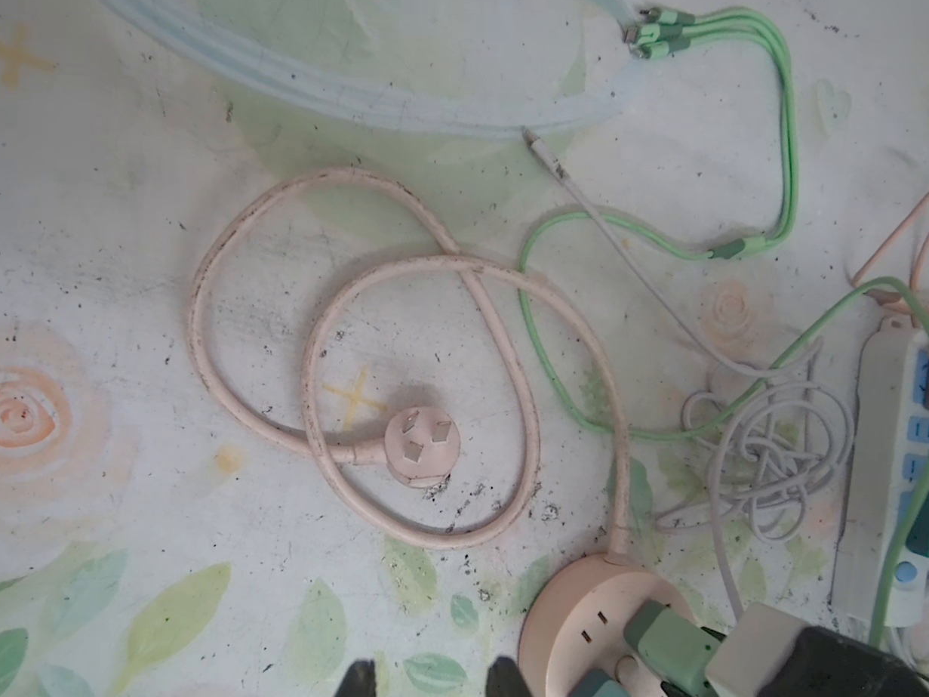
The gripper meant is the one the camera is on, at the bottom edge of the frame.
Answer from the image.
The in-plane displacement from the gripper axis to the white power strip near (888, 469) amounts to 31 cm right and 10 cm down.
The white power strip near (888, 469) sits 39 cm from the gripper's fingertips.
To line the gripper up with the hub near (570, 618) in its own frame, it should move 7 cm right and 12 cm down.
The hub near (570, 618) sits 19 cm from the gripper's fingertips.
